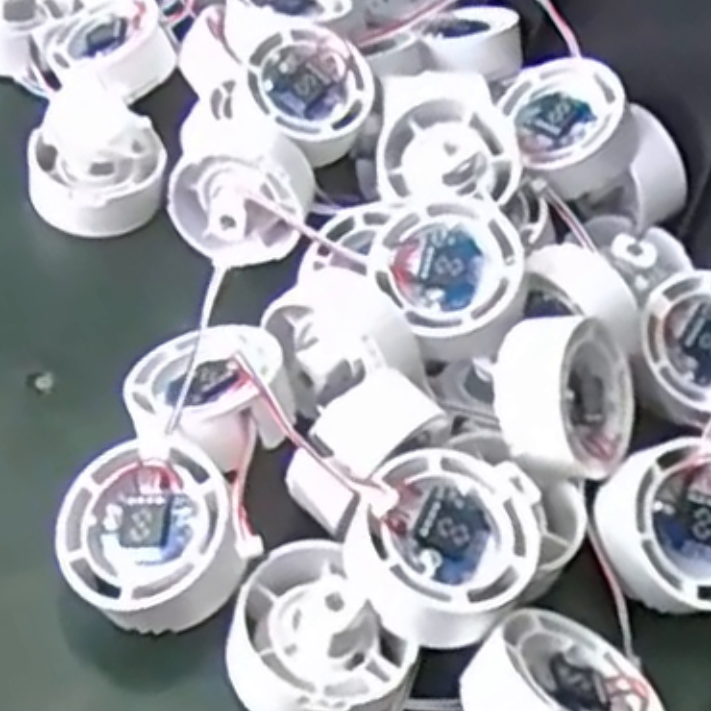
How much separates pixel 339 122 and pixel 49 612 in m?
0.220

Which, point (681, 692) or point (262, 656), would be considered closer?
point (262, 656)

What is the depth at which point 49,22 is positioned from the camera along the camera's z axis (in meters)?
0.559

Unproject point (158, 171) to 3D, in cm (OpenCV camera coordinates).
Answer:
(-7.9, -7.3, 48.7)

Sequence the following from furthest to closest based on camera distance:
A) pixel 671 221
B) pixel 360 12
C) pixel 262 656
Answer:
pixel 360 12
pixel 671 221
pixel 262 656

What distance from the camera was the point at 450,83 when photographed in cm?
52.0

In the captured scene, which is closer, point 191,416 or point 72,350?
point 191,416

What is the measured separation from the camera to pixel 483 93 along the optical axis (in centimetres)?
52.4

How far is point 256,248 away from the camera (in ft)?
1.610

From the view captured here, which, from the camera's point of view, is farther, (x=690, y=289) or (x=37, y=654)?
(x=690, y=289)

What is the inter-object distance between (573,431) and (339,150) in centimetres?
15.6

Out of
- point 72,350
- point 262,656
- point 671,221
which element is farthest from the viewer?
point 671,221

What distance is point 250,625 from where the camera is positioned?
384 millimetres

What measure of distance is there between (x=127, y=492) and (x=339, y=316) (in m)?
0.099

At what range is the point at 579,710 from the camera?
0.353 meters

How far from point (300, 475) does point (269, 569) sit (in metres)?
0.032

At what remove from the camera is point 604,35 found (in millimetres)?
573

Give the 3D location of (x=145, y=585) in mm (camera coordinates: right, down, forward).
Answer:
(-62, 67, 365)

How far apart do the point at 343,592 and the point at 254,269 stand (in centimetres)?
16.8

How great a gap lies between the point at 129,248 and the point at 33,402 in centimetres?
9.0

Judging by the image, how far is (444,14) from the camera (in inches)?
23.07

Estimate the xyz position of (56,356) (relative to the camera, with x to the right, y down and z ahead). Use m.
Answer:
(-0.109, 0.000, 0.446)

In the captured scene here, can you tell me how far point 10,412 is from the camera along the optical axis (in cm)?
42.7
